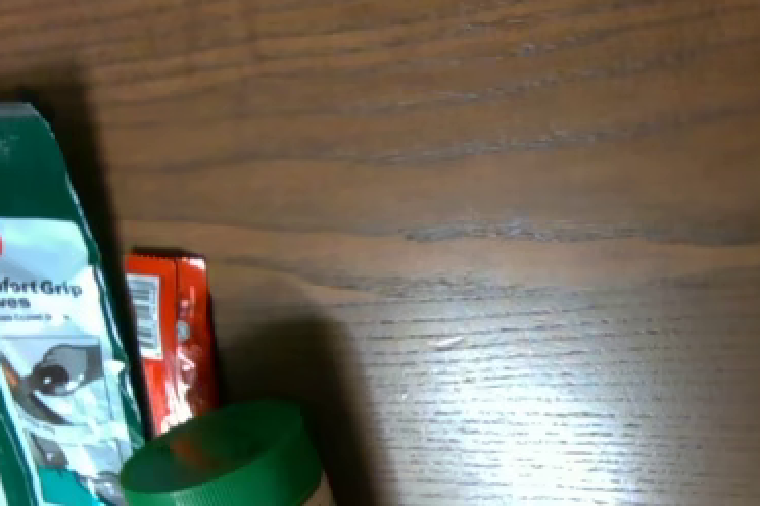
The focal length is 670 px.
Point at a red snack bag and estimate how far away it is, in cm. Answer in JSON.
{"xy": [166, 276], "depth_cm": 25.2}
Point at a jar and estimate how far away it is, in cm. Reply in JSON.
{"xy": [225, 482], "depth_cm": 21.1}
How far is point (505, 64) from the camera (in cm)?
19.6
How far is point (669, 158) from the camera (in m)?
0.19
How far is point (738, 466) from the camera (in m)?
0.22
